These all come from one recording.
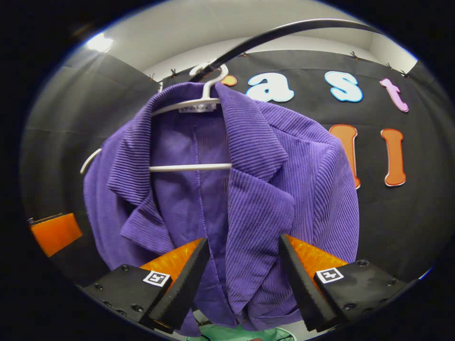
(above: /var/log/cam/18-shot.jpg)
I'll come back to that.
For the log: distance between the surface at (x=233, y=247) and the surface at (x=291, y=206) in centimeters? 8.1
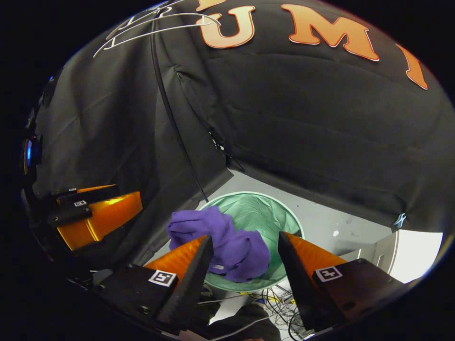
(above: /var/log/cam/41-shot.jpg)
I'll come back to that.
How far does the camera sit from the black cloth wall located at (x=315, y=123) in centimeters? 54.5
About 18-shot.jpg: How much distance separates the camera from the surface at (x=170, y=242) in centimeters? 17.8
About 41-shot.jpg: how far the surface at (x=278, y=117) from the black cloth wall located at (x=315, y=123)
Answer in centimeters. 17.4
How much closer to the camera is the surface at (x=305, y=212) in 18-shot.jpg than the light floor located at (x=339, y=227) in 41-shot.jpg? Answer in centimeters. 56.2
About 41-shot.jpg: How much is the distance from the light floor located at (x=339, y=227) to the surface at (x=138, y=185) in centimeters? 128.1
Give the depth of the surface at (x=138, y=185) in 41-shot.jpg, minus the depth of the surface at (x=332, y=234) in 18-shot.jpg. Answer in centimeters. 69.1
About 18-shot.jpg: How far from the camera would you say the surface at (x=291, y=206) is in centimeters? 14.7
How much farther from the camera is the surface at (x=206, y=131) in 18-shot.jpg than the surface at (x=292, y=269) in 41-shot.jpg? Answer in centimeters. 12.3
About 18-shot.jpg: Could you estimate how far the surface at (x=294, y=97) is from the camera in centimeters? 60.8
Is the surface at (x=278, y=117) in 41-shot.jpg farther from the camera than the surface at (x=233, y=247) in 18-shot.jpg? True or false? true
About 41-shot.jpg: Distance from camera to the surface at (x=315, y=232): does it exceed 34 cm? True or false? true
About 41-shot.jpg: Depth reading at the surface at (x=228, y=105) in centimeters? 73.0
